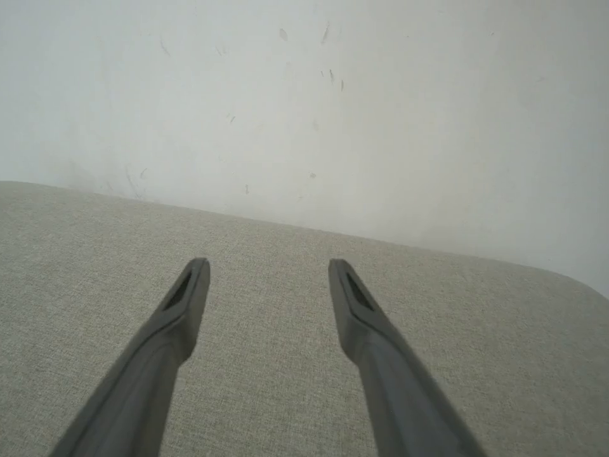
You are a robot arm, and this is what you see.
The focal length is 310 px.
camera-nearest of the surface at (445, 208) and the surface at (99, 247)	The surface at (99, 247).
far object the surface at (255, 222) vs the surface at (592, 360)	The surface at (255, 222).
the surface at (326, 25) depth estimate	44.9 centimetres.
viewer distance to the surface at (47, 212)	41.6 centimetres.
dist the surface at (409, 289) to the surface at (592, 360)	17.4 centimetres.
measured depth of the surface at (409, 289)	36.0 centimetres.
